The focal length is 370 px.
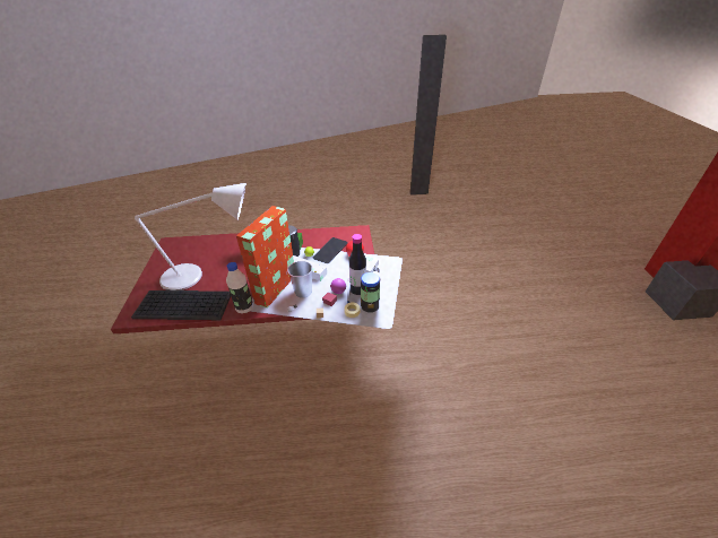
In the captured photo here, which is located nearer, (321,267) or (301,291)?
(301,291)

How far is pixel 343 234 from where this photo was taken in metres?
1.61

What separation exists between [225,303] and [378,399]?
0.87m

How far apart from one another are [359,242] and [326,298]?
233 millimetres

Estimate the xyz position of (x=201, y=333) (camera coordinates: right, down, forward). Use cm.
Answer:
(-87.2, 36.0, 205.7)

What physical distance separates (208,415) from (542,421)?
58.92 inches

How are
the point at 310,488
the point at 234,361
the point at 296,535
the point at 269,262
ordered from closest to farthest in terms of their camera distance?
the point at 269,262 < the point at 296,535 < the point at 310,488 < the point at 234,361

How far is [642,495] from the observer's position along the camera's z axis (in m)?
1.42

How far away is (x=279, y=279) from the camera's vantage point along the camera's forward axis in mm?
1300

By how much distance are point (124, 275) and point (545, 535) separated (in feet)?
8.67

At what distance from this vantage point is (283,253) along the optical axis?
1.28 meters

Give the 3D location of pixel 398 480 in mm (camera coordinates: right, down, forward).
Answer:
(156, 837, 1468)

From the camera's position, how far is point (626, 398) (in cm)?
172.5

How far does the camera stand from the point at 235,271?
1166 millimetres

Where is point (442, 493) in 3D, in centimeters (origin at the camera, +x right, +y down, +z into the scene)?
(32.2, 86.4, 143.2)

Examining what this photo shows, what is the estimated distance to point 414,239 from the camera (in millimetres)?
2716

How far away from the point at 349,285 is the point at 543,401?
111.7cm

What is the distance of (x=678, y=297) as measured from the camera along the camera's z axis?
6.670 feet

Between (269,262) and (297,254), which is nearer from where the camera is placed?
(269,262)

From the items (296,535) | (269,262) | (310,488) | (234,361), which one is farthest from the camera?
(234,361)

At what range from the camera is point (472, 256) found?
255.3cm

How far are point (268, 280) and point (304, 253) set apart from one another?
27.4cm

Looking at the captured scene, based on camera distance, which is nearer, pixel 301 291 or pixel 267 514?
pixel 301 291
